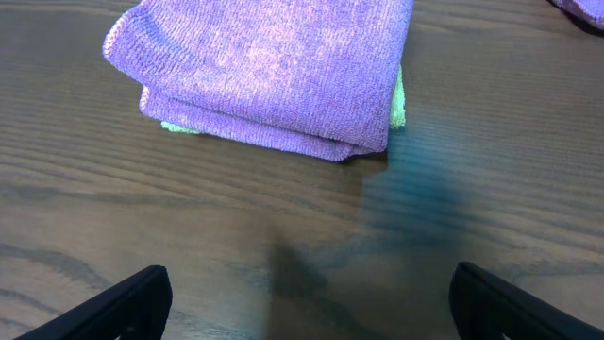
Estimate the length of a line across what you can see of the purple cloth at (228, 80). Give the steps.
Physical size ≈ 13.5 cm
Endpoints: (136, 80), (395, 80)
Size in the image = 395 − 136 = 259 px
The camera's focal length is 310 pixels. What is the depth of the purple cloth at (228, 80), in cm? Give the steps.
Depth = focal length × physical size / size in the image = 310 × 13.5 / 259 = 16.2 cm
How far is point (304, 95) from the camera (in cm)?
14.9
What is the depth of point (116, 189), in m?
0.213
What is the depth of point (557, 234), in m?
0.170
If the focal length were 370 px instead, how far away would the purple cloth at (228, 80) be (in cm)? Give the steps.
Depth = focal length × physical size / size in the image = 370 × 13.5 / 259 = 19.3 cm
